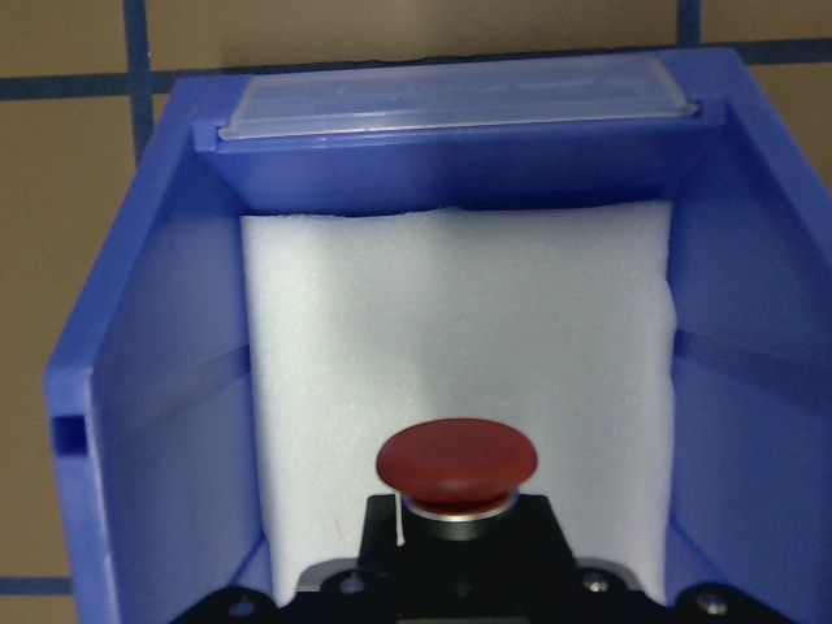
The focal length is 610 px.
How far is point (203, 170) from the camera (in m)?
0.208
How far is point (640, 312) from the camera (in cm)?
23.7
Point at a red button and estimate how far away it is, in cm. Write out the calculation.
Pixel: (455, 467)
Edges: (377, 466), (536, 466)
Size in the image = 536 - 377 = 159 px
True size ≈ 3.8 cm
Distance from the camera = focal length × true size / size in the image = 610 × 3.8 / 159 = 14.6 cm
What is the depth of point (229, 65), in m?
0.268
